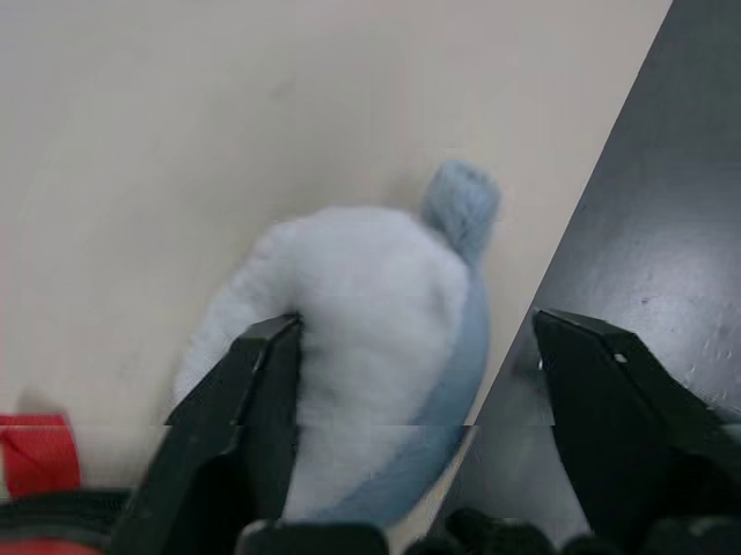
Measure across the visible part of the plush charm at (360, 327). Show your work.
Actual span ≈ 6.1 cm
Edges: (255, 247), (468, 410)
Apparent span = √((468 - 255)² + (410 - 247)²) = 268 px
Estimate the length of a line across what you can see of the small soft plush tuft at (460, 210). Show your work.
Actual span ≈ 1.8 cm
Edges: (426, 193), (492, 226)
Apparent span = √((492 - 426)² + (226 - 193)²) = 74 px
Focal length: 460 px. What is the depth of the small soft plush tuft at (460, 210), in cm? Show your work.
Distance from the camera = focal length × actual span / apparent span = 460 × 1.8 / 74 = 11.2 cm
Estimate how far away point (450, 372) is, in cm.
9.3
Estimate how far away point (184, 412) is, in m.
0.065
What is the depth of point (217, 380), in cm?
7.0
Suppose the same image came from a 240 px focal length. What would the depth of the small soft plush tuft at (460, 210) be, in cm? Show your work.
Distance from the camera = focal length × actual span / apparent span = 240 × 1.8 / 74 = 5.8 cm
